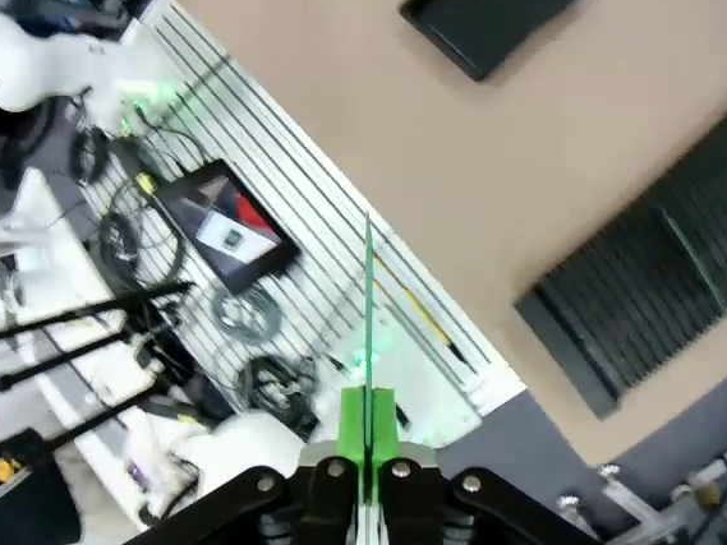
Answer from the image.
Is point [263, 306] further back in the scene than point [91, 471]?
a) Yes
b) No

b) No

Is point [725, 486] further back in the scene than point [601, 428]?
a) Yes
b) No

a) Yes

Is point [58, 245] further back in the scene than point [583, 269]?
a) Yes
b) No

a) Yes

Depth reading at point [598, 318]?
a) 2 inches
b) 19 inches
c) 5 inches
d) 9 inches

b) 19 inches

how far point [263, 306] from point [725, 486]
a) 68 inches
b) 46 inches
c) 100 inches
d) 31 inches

a) 68 inches

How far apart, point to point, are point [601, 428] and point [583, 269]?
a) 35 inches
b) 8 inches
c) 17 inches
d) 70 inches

b) 8 inches

